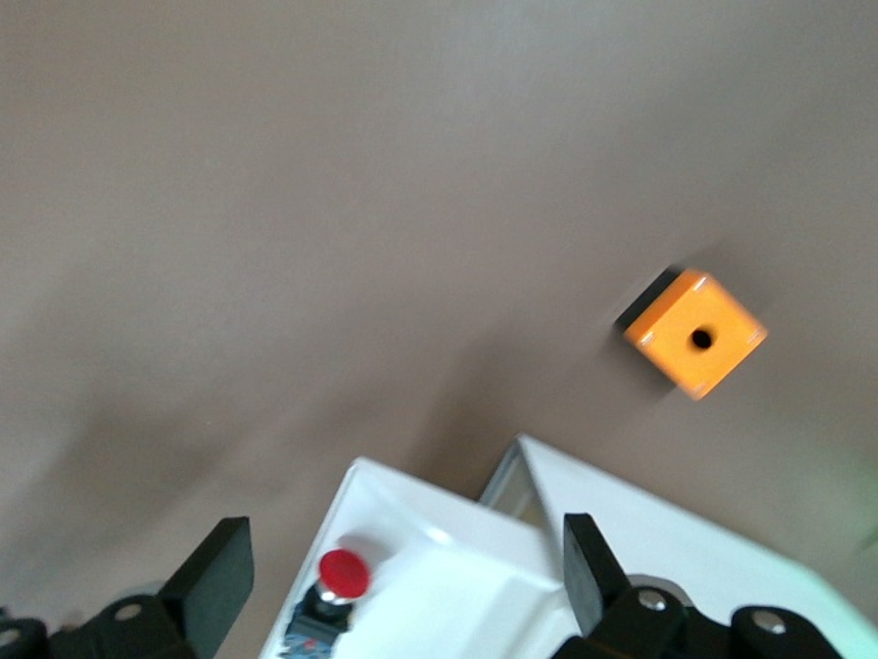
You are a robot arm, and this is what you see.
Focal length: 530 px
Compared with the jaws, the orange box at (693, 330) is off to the right.
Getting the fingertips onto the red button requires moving 53 millimetres left, 120 millimetres down and 175 millimetres forward.
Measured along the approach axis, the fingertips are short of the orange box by 268 millimetres.
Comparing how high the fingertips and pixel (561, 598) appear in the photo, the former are higher.
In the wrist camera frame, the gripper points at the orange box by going up.
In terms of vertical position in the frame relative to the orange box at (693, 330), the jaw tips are further down.
